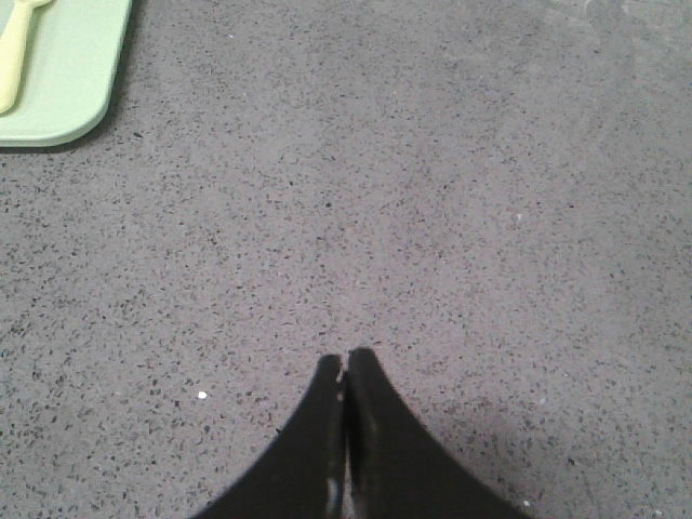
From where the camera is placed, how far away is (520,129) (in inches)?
14.15

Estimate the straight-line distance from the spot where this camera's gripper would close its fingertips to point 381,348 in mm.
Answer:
148

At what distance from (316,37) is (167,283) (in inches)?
8.82

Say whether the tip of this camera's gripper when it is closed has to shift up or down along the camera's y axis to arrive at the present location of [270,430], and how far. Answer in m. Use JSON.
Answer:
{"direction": "down", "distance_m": 0.049}

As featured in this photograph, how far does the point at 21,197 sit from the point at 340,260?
0.585 ft

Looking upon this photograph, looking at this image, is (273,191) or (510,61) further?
(510,61)

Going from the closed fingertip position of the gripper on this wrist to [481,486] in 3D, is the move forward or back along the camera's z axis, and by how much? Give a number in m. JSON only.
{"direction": "back", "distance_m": 0.049}

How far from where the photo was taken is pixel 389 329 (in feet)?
0.88

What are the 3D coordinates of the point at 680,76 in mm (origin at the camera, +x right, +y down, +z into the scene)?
(257, -130, 409)

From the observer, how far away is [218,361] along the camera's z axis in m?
0.25

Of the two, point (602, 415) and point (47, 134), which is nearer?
point (602, 415)

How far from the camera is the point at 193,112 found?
0.34 m

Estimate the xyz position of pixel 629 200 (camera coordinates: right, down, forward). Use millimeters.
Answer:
(178, -29, 332)

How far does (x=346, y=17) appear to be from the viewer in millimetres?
412

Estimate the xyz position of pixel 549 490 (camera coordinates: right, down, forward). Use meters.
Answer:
(0.090, 0.106, 0.233)

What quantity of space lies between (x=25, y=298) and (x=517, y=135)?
0.30 meters

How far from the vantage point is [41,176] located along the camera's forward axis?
0.30m

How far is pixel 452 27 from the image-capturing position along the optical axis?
0.42 meters

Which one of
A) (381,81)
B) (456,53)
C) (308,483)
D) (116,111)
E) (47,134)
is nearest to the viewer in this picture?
(308,483)

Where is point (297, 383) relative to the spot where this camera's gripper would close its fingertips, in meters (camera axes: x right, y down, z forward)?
(-0.024, 0.032, 0.133)

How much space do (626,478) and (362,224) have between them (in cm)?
17.6

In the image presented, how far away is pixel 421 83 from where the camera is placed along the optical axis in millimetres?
377

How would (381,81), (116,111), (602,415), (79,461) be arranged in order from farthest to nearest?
(381,81)
(116,111)
(602,415)
(79,461)

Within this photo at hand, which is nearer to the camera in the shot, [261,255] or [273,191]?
[261,255]

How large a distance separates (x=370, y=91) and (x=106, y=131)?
172 millimetres

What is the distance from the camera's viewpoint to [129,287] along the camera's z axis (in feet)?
0.89

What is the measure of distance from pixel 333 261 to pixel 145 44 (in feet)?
0.71
